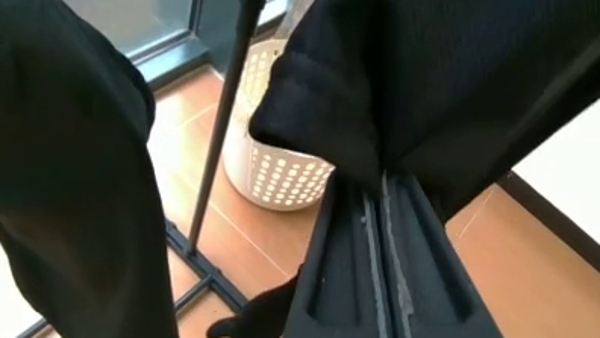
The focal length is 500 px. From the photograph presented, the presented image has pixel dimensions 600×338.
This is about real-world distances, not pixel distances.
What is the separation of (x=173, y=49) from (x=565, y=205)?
1.366 m

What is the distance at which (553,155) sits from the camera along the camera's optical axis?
1.521 metres

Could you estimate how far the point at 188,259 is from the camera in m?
1.214

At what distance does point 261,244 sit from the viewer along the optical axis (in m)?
1.312

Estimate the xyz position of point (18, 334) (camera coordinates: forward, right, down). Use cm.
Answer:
(104.0, -58.6, 34.6)

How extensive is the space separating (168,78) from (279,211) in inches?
20.91

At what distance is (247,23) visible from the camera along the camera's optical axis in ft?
2.057

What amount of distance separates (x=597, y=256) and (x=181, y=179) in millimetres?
1372

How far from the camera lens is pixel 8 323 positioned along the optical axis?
105.2 centimetres

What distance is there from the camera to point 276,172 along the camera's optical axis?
1179mm

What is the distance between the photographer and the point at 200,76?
5.196 ft

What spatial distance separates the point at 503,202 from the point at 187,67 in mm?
1138

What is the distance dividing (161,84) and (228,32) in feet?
0.822

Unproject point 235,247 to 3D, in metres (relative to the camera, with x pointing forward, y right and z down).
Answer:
(1.288, -0.166, 0.207)

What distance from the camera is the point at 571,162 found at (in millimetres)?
1495

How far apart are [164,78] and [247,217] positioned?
0.504m

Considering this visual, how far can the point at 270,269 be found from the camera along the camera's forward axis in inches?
50.37

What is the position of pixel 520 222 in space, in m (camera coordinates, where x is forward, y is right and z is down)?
(1.623, 0.755, 0.181)
